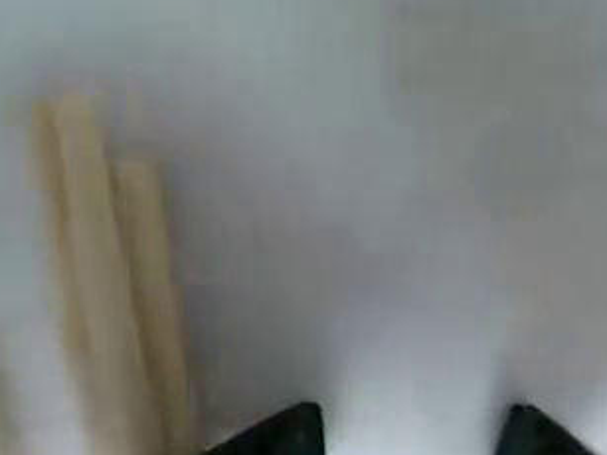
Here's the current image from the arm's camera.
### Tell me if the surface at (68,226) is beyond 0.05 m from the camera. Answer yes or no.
Yes

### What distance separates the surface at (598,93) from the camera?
The depth is 12.0 cm.

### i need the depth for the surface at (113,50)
12.0 cm or so.

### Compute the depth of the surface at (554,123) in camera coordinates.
Estimated at 12.1 cm.

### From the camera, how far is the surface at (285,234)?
12.5 cm or so.

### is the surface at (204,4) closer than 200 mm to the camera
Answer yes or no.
Yes

